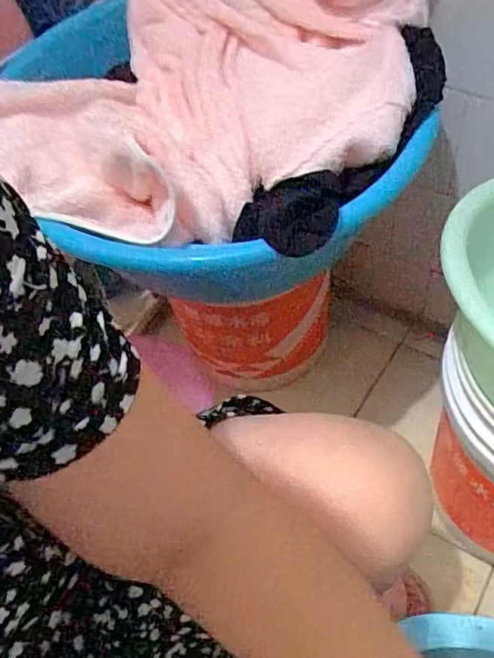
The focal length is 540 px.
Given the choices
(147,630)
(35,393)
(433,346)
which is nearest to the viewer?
(35,393)

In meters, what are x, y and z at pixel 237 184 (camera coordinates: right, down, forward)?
(-0.007, -0.141, 0.559)

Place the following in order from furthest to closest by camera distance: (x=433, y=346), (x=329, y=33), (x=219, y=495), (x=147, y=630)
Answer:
(x=433, y=346) → (x=329, y=33) → (x=147, y=630) → (x=219, y=495)

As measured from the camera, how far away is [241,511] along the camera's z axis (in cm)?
31.1

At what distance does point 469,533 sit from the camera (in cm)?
72.5

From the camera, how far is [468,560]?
750 mm

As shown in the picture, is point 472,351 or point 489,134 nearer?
point 472,351

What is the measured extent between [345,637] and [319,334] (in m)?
0.585

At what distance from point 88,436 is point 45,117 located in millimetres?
439

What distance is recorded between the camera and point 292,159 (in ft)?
1.793

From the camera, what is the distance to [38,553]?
0.276 m

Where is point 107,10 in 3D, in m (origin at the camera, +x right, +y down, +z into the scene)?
(-0.177, -0.416, 0.789)

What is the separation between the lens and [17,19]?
0.709 m

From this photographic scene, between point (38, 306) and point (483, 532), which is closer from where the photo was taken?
point (38, 306)

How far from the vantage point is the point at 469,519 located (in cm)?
69.6

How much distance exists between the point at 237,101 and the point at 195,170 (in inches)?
3.69

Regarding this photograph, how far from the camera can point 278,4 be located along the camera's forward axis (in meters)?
0.613

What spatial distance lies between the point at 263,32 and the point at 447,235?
1.025 ft

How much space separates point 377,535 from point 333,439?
7.1 cm

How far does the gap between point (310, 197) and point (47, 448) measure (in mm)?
331

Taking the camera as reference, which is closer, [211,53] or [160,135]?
[160,135]

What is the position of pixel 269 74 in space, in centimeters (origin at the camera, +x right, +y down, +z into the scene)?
(2.8, -26.9, 60.9)

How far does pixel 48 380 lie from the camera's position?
236 millimetres
